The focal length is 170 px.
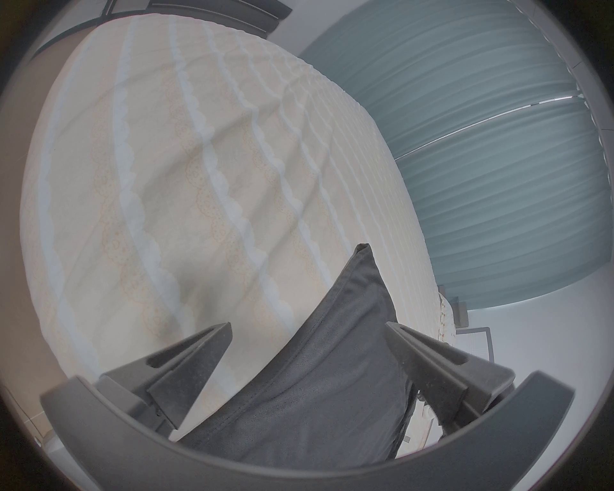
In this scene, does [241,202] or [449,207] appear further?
[449,207]

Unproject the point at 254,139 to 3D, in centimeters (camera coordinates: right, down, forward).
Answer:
(-6.2, -12.8, 17.5)

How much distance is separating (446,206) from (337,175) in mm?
1442

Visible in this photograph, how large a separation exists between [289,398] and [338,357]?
82 millimetres

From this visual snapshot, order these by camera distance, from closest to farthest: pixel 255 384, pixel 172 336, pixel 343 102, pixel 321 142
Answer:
pixel 172 336 → pixel 255 384 → pixel 321 142 → pixel 343 102

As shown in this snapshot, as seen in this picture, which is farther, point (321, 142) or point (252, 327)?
point (321, 142)

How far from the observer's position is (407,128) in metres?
1.081

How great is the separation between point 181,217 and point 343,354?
233 millimetres

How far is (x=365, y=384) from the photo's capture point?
210 mm

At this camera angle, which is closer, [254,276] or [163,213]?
[163,213]

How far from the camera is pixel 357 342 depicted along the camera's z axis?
8.55 inches

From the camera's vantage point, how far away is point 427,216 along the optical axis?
1289mm

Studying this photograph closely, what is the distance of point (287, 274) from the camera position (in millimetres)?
168

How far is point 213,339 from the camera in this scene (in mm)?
75

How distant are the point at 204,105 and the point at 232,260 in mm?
177

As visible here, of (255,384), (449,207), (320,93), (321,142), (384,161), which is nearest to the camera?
(255,384)

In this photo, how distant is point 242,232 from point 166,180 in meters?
0.078

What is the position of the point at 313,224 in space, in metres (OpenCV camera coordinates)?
(0.009, -0.028, 0.216)

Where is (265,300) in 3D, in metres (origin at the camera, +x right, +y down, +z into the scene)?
(-0.037, 0.049, 0.144)

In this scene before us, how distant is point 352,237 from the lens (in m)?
0.281

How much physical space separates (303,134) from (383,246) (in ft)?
0.991

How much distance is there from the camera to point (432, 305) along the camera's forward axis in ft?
2.718

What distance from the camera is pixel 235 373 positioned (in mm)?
107
